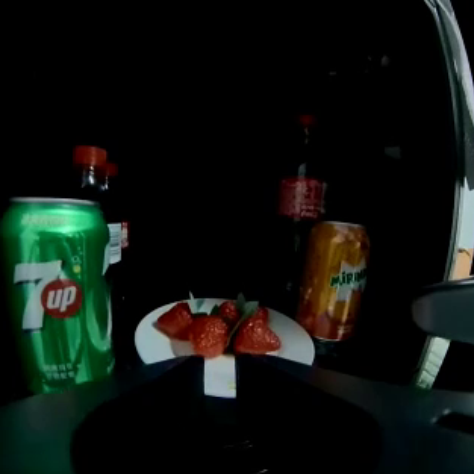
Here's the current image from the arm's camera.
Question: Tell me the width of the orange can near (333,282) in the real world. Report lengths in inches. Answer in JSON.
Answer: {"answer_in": 2.1}

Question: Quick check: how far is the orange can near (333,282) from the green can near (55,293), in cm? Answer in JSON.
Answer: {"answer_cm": 20.2}

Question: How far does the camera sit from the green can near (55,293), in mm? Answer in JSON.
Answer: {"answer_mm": 93}

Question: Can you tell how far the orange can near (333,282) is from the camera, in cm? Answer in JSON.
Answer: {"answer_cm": 18.6}

